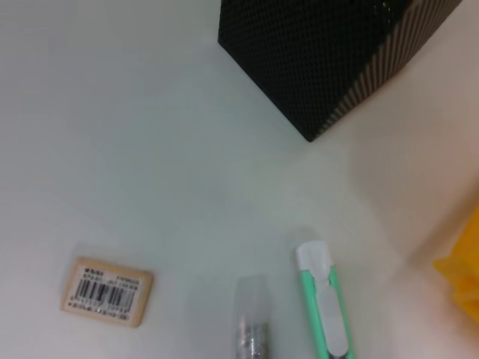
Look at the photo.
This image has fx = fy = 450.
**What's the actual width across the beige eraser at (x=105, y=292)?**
22 mm.

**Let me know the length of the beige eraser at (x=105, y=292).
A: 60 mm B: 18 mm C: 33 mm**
C

